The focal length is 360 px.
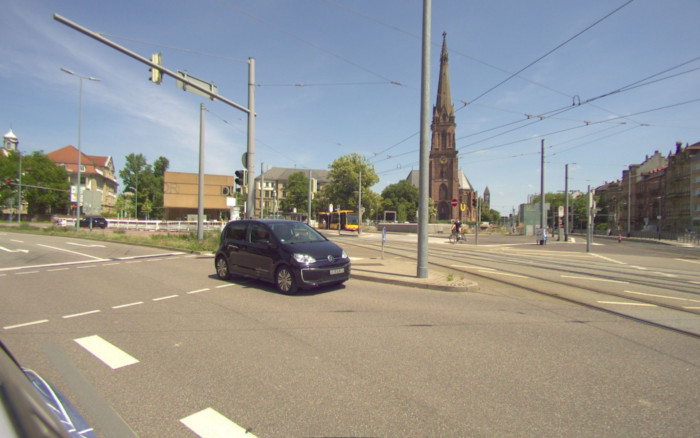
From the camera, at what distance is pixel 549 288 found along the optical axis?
781cm

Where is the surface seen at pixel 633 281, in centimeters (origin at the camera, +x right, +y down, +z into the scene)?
(711, 152, 896)

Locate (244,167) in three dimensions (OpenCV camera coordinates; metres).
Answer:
(-3.72, -1.83, 13.55)

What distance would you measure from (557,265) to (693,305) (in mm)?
6287

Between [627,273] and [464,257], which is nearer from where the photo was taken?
[627,273]

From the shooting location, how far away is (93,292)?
24.4 ft

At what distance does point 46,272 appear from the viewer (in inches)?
387

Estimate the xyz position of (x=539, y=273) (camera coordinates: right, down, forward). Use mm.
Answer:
(5482, 1515, 10262)

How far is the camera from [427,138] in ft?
27.5

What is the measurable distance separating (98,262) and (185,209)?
4421cm

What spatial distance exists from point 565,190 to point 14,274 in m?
39.8

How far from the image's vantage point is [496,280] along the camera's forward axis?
8.74 meters

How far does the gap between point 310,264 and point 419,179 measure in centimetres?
313

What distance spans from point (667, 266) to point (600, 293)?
28.0 ft

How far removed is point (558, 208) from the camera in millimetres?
40539

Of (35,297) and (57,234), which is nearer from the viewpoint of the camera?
(35,297)

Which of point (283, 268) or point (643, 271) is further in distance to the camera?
point (643, 271)

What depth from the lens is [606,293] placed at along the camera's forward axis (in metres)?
7.45

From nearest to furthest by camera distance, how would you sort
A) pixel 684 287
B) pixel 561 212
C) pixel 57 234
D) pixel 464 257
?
pixel 684 287
pixel 464 257
pixel 57 234
pixel 561 212

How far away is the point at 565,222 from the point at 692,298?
3200 centimetres

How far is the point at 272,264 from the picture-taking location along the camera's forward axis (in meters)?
7.47

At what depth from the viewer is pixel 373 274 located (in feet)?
28.8

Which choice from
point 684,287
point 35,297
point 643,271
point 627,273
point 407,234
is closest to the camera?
point 35,297
